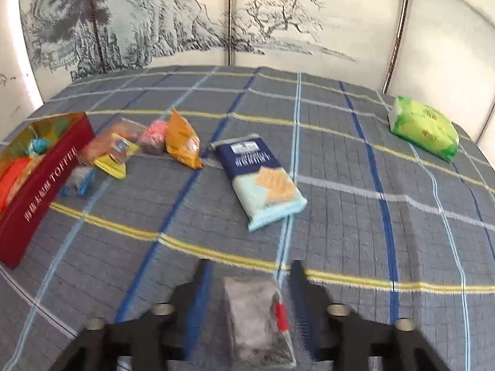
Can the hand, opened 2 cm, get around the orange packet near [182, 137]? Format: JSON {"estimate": false}
